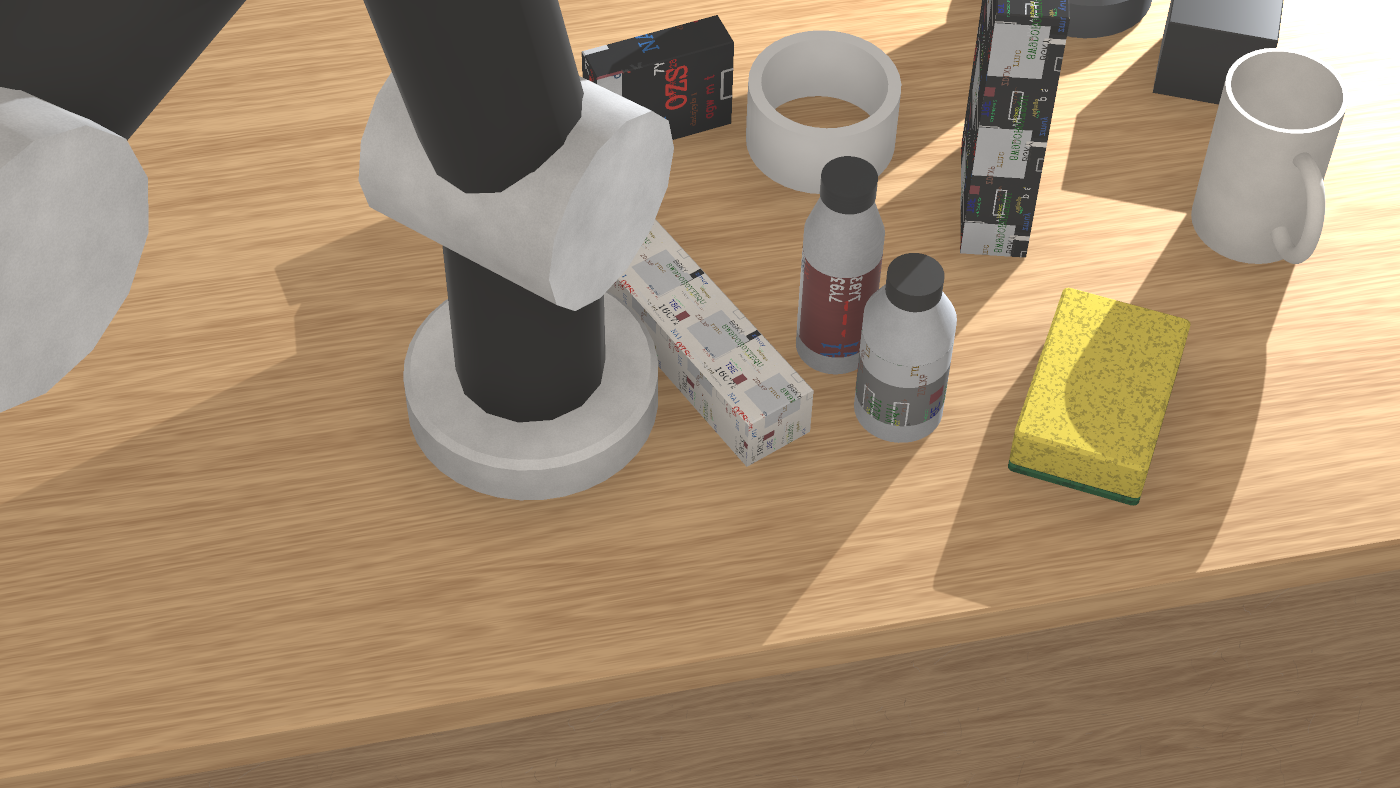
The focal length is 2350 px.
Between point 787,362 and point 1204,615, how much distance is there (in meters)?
0.86

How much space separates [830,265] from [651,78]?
0.669ft

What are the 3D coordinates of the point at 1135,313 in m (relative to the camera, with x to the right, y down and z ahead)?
(0.243, -0.045, 1.315)

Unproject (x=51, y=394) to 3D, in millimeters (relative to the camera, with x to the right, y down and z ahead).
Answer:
(-361, 0, 1311)

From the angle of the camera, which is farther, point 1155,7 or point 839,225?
point 1155,7

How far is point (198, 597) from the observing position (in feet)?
4.03

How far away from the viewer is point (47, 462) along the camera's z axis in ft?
4.21

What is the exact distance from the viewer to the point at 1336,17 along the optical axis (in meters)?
1.52

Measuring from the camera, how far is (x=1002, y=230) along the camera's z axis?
1368 mm

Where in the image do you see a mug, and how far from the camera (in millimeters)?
[1266,164], 1322 millimeters

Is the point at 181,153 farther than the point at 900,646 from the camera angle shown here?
Yes

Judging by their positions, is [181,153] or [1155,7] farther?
[1155,7]

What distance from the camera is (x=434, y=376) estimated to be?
1278 mm

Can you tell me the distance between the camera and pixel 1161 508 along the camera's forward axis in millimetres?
1274

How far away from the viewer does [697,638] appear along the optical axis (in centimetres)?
121.8

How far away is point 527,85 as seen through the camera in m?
1.05

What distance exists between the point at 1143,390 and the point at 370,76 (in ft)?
1.72

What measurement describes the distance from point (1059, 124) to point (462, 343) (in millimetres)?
434
